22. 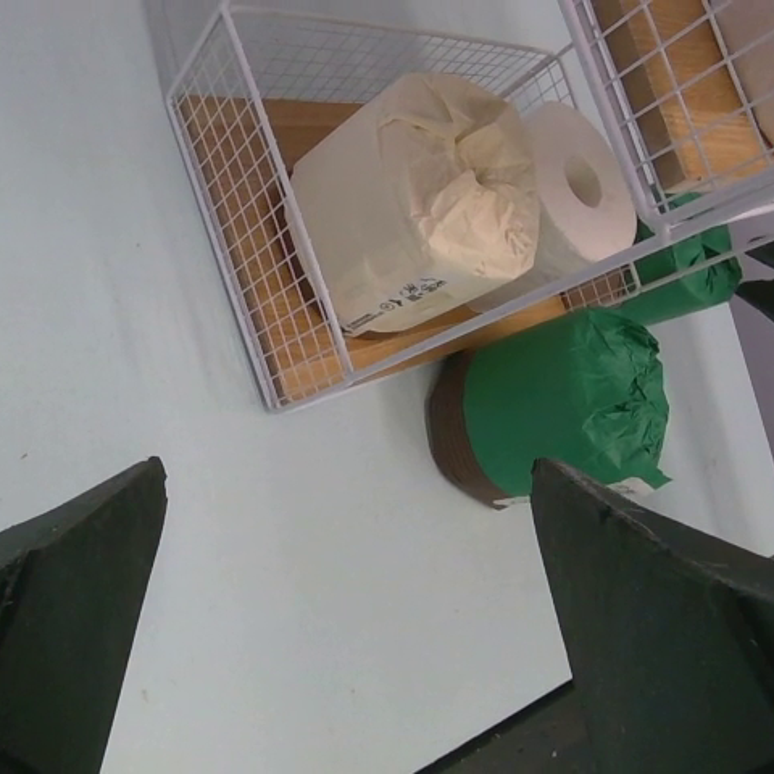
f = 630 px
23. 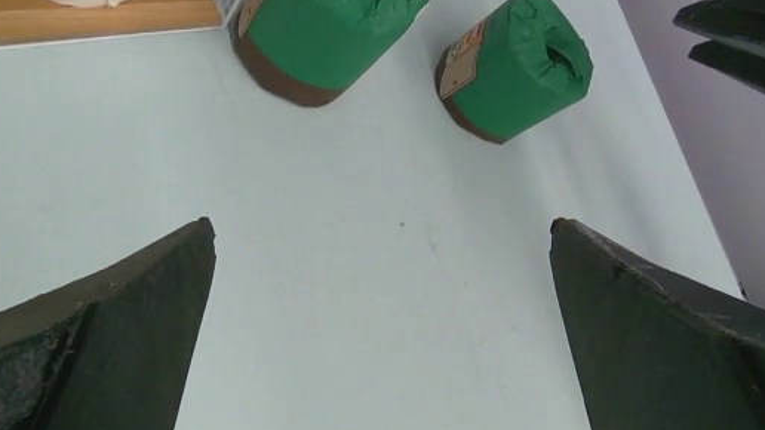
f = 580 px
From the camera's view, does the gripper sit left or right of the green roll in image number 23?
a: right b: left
b

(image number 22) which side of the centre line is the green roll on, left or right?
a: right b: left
a

